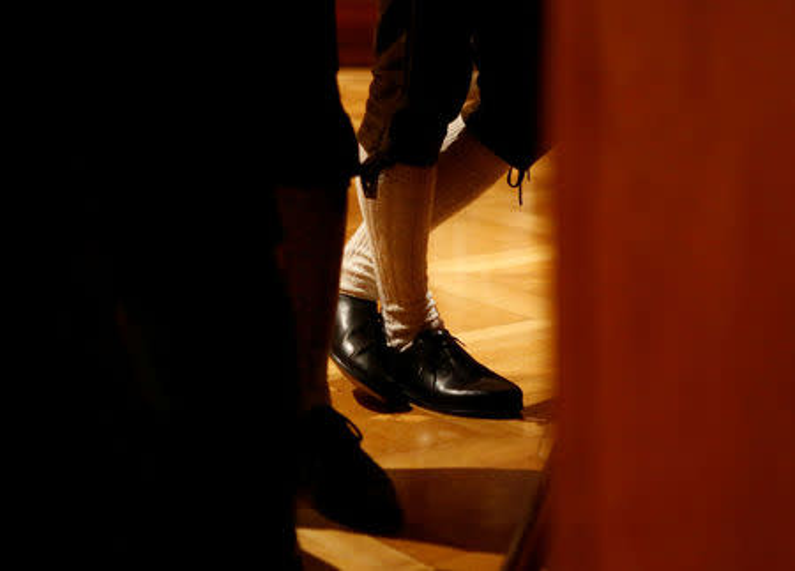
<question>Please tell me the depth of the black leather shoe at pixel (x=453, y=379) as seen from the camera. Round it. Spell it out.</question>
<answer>two hundred forty-two centimetres</answer>
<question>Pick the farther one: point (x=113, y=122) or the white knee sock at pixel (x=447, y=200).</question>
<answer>the white knee sock at pixel (x=447, y=200)</answer>
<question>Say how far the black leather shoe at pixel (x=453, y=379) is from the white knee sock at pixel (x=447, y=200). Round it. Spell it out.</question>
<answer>thirty-one centimetres</answer>
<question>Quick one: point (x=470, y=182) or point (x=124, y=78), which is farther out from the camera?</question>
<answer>point (x=470, y=182)</answer>
